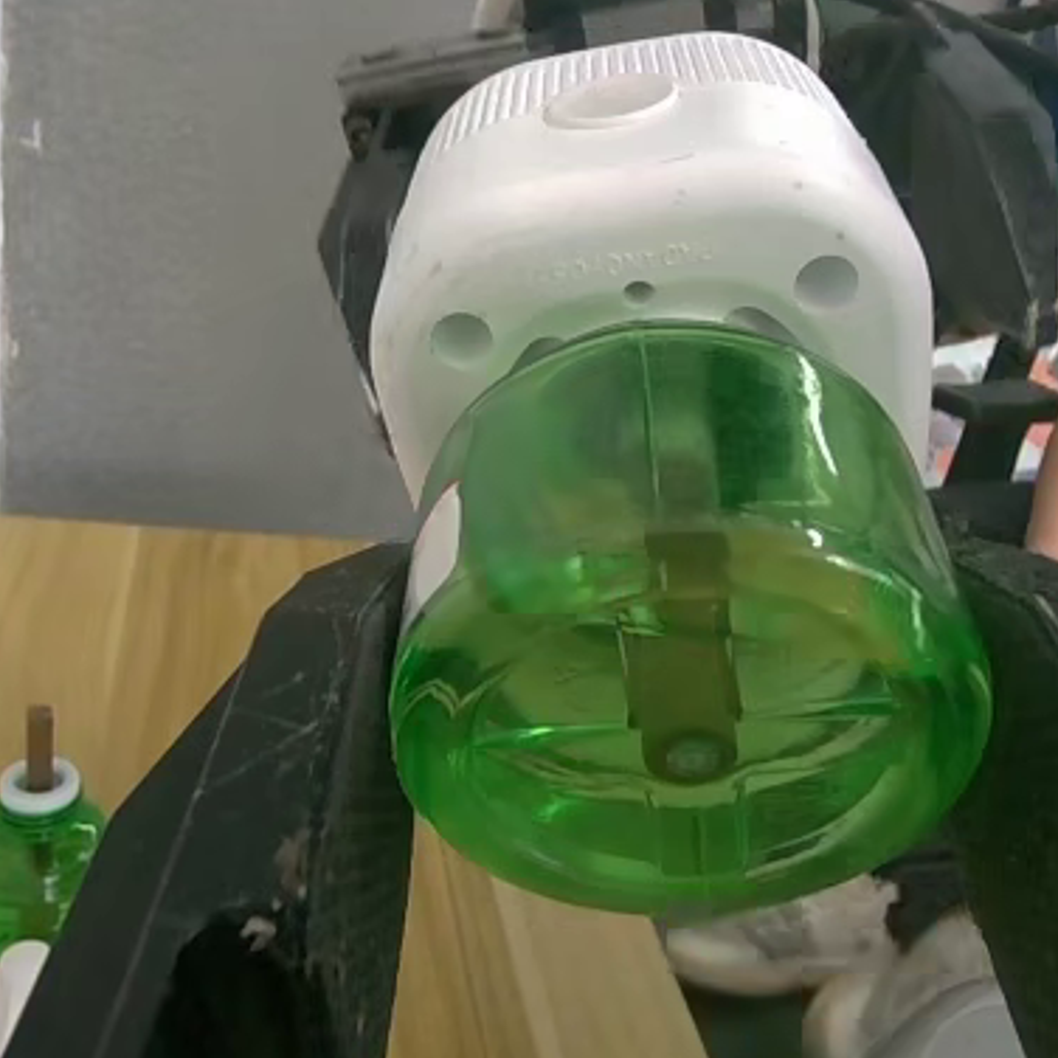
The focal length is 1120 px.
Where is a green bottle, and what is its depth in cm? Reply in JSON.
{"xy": [693, 687], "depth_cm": 7.5}
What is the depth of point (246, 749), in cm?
6.6
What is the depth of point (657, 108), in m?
0.101
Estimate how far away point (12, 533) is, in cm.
53.4
